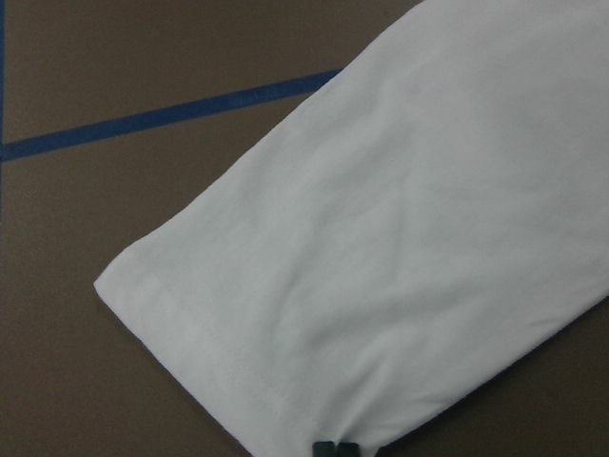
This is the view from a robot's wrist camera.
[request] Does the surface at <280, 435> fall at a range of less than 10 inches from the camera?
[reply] yes
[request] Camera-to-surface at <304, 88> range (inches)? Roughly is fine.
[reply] 8
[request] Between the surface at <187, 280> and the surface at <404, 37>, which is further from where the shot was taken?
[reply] surface at <404, 37>
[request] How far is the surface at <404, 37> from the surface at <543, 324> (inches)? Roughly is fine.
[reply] 6
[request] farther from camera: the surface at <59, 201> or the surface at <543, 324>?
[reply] surface at <59, 201>
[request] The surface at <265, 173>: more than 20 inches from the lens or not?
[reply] no
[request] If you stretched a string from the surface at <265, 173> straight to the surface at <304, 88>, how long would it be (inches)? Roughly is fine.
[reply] 2
